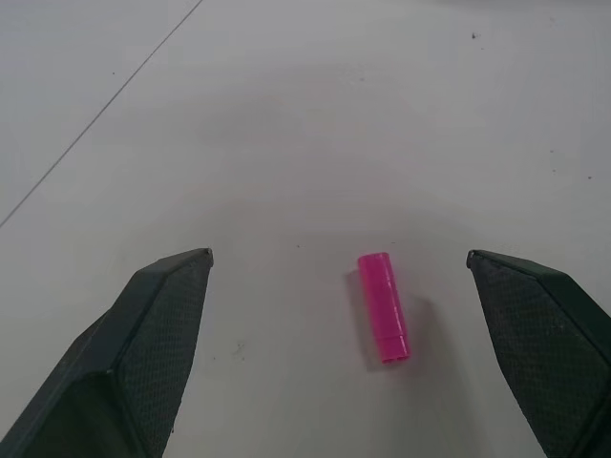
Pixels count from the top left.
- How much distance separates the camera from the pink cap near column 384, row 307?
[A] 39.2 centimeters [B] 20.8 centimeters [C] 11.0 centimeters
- [C] 11.0 centimeters
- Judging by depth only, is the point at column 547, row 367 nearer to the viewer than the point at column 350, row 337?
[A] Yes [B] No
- [A] Yes
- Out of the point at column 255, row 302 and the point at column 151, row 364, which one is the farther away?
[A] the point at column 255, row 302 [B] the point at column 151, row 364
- [A] the point at column 255, row 302
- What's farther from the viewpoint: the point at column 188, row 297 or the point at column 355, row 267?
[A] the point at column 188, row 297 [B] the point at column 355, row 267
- [B] the point at column 355, row 267
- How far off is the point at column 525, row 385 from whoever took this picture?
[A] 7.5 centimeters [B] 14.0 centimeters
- [A] 7.5 centimeters
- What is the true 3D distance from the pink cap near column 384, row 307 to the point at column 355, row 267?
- 1.9 centimeters
